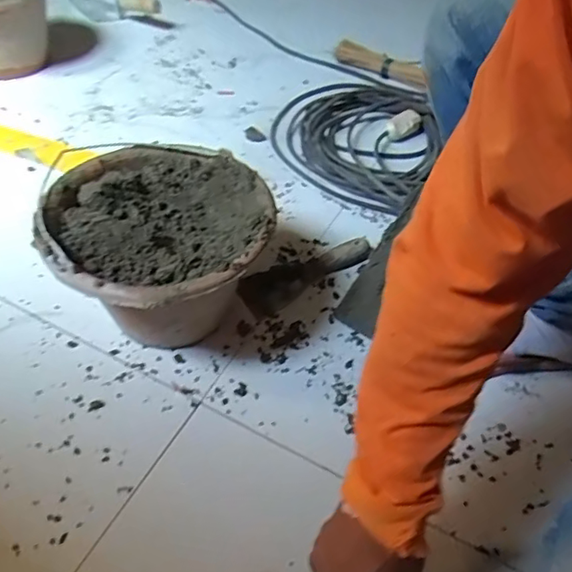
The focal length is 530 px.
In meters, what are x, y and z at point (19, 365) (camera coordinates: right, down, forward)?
(-0.322, 0.096, 0.644)

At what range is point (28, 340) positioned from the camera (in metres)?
0.664

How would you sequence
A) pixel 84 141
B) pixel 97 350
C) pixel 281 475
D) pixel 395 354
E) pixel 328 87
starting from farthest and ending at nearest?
pixel 328 87
pixel 84 141
pixel 97 350
pixel 281 475
pixel 395 354

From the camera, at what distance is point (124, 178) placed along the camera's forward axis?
2.076ft

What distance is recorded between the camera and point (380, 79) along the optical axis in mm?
1148

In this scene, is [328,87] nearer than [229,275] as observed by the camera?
No

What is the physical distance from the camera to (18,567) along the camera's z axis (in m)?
0.496

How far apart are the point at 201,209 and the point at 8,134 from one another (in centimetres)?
57.3

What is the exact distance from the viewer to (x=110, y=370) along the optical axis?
64.1 cm

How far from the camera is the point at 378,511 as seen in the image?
0.387 m

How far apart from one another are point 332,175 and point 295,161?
0.082 m

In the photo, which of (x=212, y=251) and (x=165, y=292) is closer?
(x=165, y=292)

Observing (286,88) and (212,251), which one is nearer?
(212,251)

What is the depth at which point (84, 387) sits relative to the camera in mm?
625

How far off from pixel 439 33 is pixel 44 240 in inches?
17.25

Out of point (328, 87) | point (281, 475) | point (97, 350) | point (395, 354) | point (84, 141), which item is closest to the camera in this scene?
point (395, 354)

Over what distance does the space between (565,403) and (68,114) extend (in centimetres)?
98.1

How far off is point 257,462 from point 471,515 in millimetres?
228

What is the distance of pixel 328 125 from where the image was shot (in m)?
1.014

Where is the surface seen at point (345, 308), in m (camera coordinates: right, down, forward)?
(0.080, 0.031, 0.714)

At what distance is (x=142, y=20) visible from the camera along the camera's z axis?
131.4cm

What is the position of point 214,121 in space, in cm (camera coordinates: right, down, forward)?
(-13.7, -31.6, 102.0)

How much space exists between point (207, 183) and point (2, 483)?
0.398 metres
